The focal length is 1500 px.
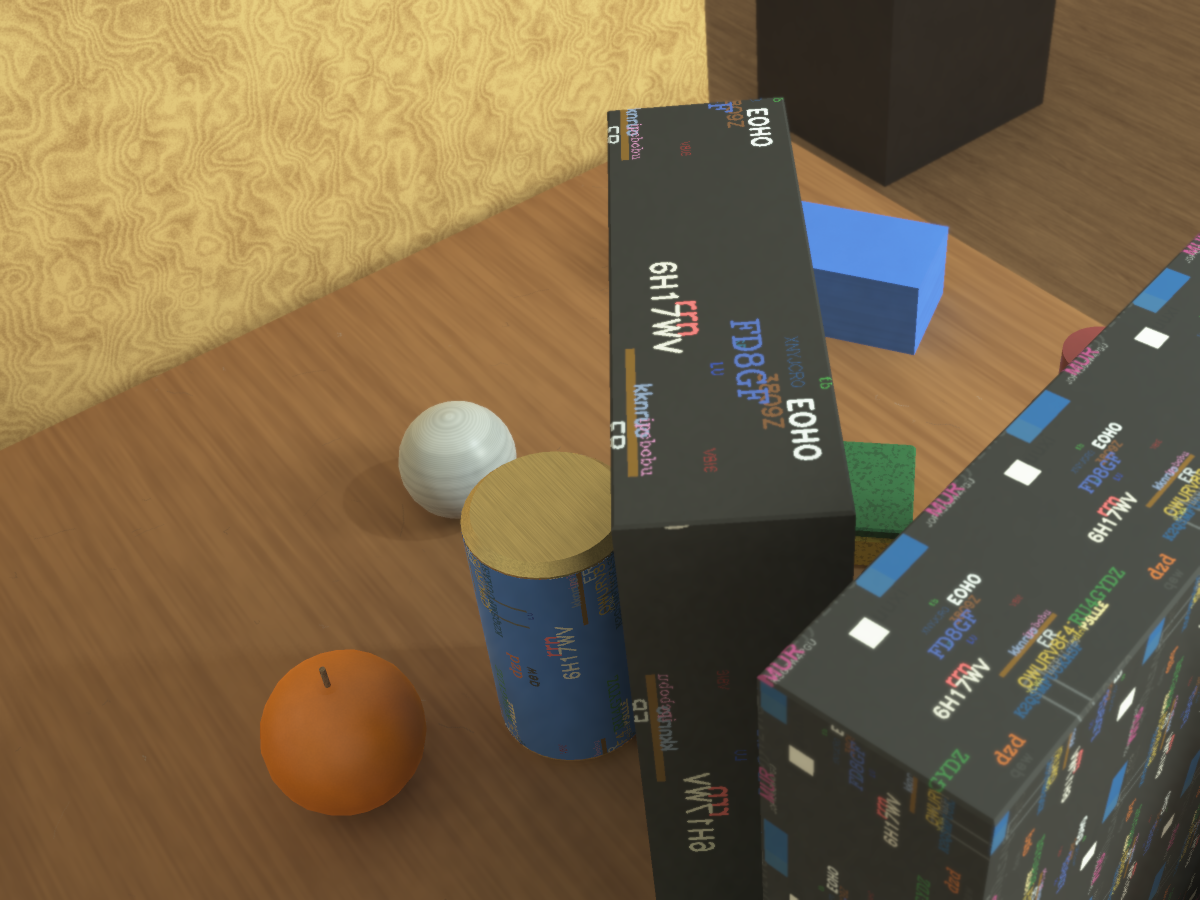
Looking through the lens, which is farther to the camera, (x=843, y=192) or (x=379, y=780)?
(x=843, y=192)

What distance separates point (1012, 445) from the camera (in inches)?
13.01

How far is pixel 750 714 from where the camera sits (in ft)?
1.30

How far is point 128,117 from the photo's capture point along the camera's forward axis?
786 mm

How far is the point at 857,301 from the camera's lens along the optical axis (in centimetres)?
78.5

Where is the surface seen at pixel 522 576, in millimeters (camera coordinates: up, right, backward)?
(-46, -28, -545)

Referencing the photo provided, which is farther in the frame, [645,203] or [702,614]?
[645,203]

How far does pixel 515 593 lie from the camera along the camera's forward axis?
0.55 m

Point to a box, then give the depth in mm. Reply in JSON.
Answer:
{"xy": [715, 464], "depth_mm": 361}

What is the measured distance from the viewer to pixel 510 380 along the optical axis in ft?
2.65

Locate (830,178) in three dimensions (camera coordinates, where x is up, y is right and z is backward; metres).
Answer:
(0.166, 0.141, -0.919)

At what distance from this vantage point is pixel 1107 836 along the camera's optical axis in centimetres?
34.7

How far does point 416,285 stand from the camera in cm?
87.7

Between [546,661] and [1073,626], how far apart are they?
0.31 meters

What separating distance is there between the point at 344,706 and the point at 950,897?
1.110 feet

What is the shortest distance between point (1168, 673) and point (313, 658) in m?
0.37

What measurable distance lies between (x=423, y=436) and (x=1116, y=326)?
40.2cm
